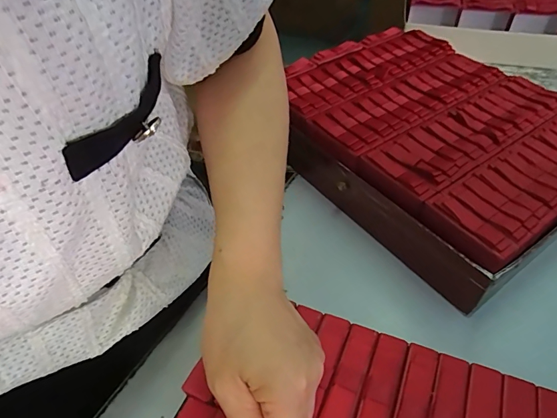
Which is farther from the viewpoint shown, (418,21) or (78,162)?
(418,21)

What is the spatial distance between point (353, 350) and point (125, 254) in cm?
16.6

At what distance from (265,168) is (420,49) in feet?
1.429

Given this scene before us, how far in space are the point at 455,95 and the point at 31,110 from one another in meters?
0.486

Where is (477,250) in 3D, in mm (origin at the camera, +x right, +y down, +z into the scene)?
(180, 38, 332)

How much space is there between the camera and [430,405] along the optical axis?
0.769ft

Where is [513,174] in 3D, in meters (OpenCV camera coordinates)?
(0.242, -0.036, 0.380)

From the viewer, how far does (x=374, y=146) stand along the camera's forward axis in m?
0.431

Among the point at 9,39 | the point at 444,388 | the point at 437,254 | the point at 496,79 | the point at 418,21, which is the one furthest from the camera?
the point at 418,21

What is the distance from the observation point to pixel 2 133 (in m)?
0.154

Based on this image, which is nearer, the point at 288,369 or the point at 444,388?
the point at 288,369

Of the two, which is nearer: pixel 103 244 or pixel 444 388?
pixel 103 244

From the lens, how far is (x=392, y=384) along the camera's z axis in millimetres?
248

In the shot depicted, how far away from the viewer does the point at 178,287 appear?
1.082 feet

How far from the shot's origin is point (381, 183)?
405 mm

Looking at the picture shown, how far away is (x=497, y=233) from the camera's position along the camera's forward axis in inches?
12.93

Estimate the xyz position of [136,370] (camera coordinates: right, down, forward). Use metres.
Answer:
(-0.133, 0.153, 0.361)

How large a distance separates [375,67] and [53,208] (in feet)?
1.590

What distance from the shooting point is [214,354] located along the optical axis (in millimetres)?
210

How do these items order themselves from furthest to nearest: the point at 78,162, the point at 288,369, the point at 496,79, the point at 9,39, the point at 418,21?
the point at 418,21
the point at 496,79
the point at 288,369
the point at 78,162
the point at 9,39

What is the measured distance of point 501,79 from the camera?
1.678ft

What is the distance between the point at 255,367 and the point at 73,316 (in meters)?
0.152

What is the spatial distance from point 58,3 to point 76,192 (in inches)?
3.00
